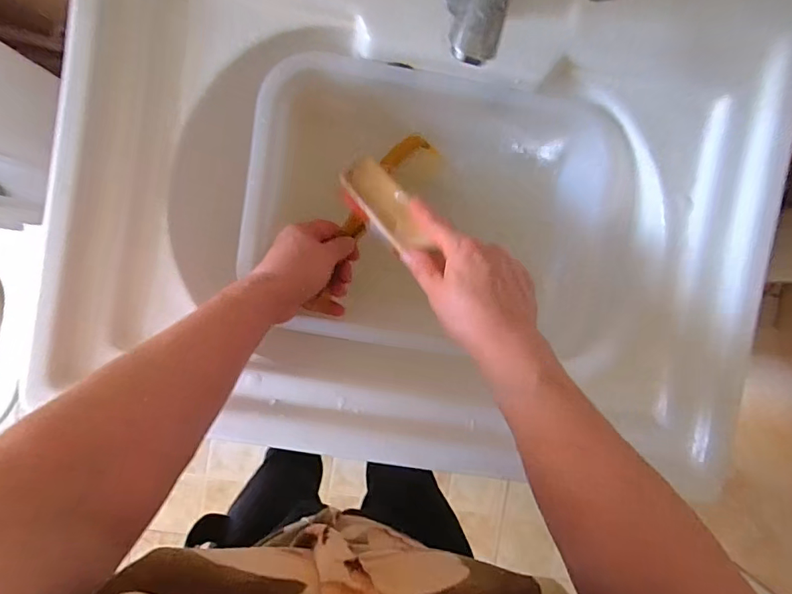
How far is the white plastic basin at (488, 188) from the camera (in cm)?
45.8
